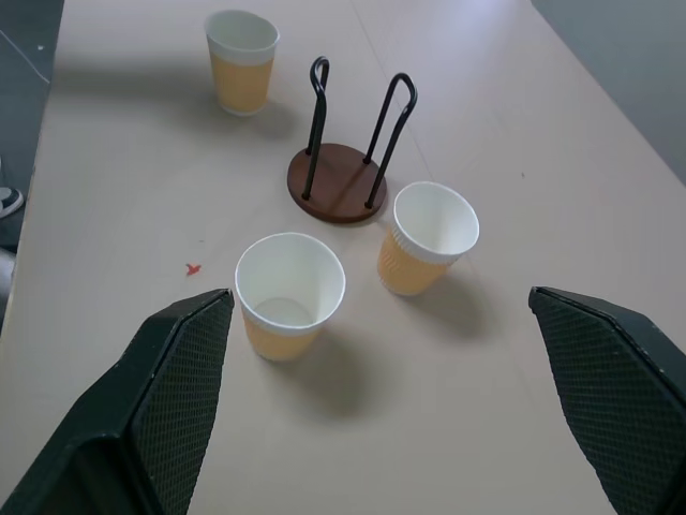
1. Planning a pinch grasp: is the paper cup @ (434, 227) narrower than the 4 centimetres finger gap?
No
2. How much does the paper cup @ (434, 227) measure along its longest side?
9.8 centimetres
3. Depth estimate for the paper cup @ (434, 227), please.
36.9 centimetres
